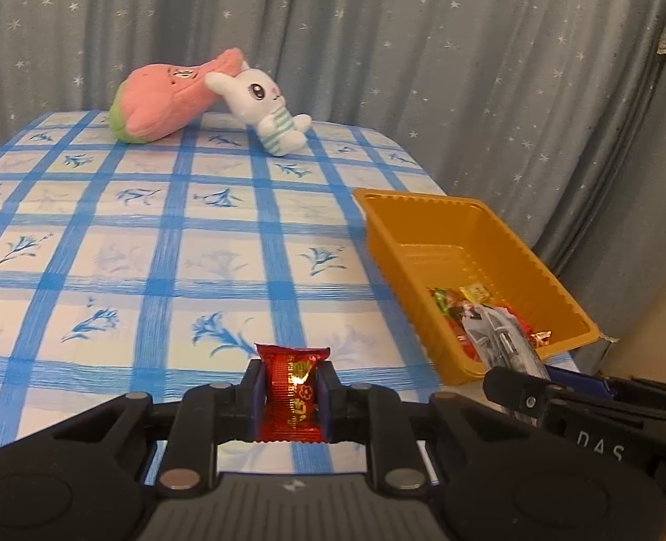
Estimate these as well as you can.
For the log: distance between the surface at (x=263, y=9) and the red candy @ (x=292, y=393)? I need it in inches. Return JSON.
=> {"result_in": 30.3}
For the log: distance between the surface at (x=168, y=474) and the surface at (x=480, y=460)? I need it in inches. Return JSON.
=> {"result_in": 2.3}
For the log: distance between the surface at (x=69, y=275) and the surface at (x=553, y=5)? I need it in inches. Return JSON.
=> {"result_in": 50.0}
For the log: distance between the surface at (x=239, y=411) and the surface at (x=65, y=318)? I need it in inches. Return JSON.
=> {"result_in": 11.1}
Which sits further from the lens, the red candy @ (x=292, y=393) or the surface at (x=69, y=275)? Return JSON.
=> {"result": "surface at (x=69, y=275)"}
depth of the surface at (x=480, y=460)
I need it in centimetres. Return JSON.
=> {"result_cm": 6.4}
